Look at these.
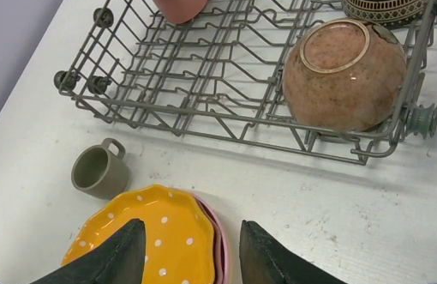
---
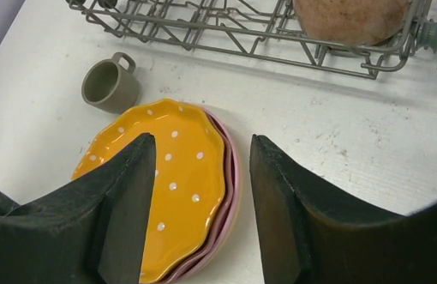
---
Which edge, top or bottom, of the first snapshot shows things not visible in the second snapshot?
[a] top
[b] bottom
a

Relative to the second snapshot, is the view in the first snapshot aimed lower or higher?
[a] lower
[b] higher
b

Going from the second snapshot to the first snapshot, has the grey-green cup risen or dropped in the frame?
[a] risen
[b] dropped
b

